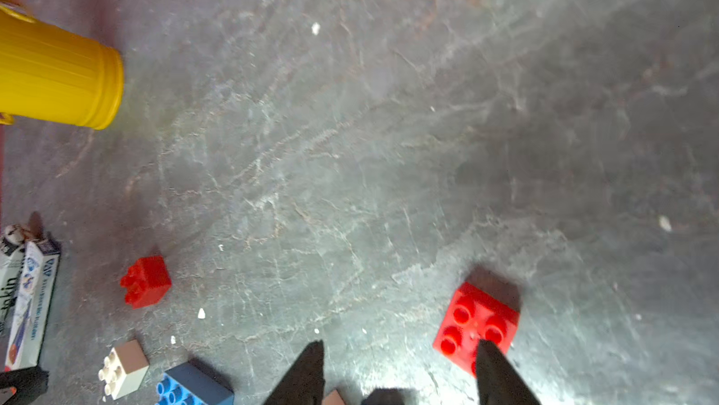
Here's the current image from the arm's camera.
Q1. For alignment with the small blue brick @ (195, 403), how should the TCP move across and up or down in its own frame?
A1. In the gripper's own frame, pointing the fingers straight at the small blue brick @ (195, 403) calls for a shift of 15.5 cm to the left and 15.4 cm down.

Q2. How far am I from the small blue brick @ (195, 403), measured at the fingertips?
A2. 23.1 cm in a straight line.

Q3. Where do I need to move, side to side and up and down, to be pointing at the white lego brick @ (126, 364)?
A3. Correction is 25.3 cm to the left and 17.5 cm down.

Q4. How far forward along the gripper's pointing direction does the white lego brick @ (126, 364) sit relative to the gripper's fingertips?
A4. 12.0 cm more.

